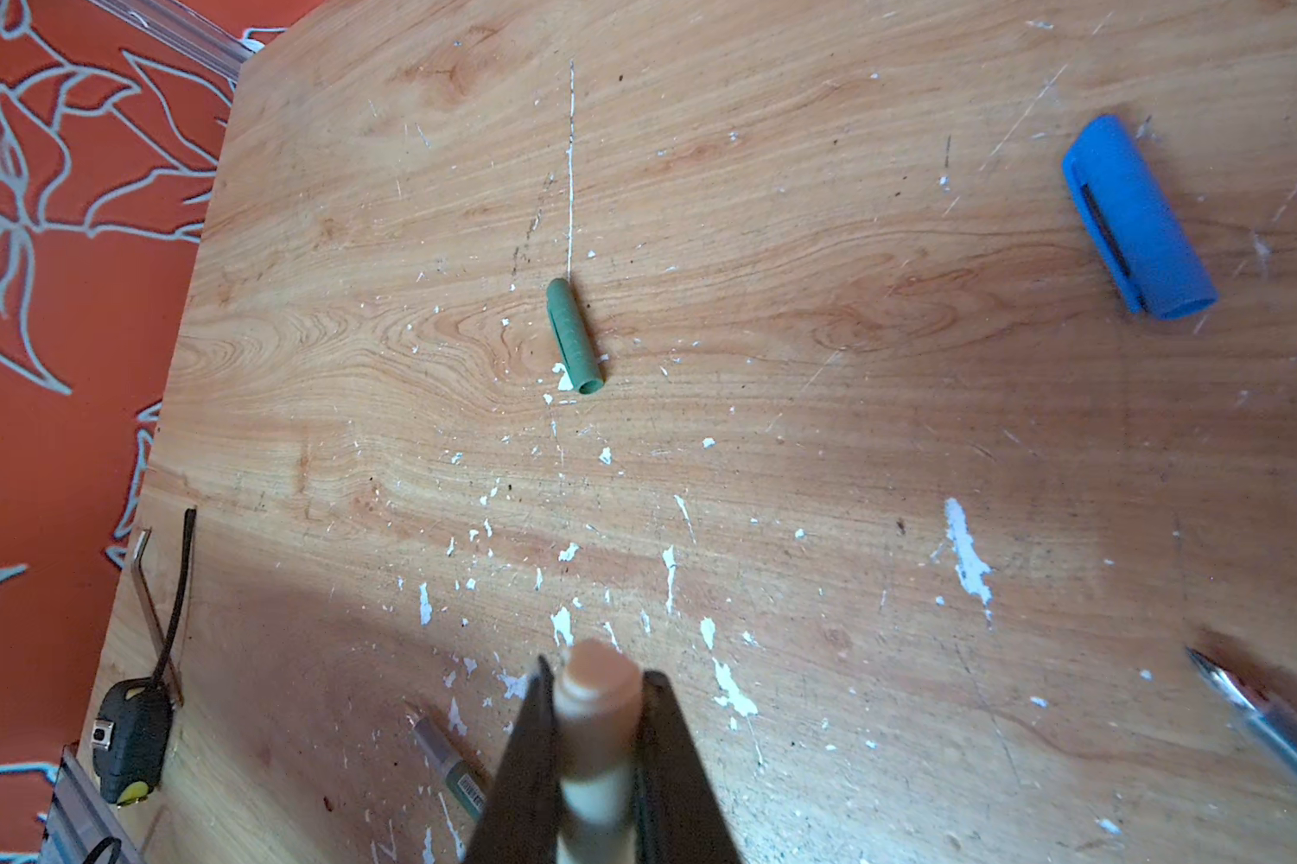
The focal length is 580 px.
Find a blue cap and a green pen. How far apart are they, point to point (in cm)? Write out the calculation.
Blue cap: at (1157, 270), depth ≈ 15.5 cm
Green pen: at (460, 778), depth ≈ 26.1 cm
Offset in the image plane ≈ 28.9 cm
Depth offset = 26.1 - 15.5 = 10.6 cm
Distance = √(offset in the image plane² + depth offset²) = √(28.9² + 10.6²) = 30.8 cm
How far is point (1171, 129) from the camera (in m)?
0.167
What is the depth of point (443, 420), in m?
0.336
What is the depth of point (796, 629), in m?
0.200
